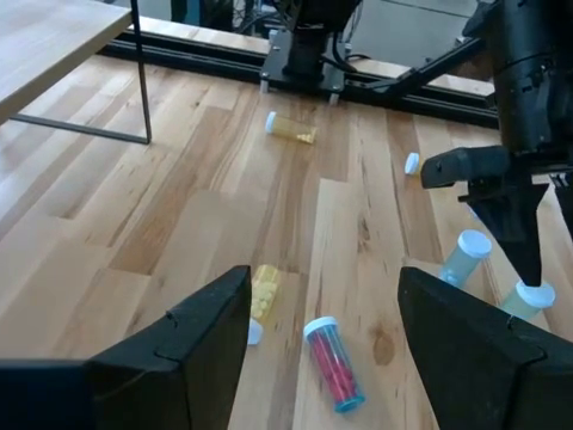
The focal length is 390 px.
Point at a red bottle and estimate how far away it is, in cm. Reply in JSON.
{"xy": [332, 360], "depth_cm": 27.4}
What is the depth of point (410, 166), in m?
0.469
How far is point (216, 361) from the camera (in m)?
0.072
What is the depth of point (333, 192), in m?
0.430
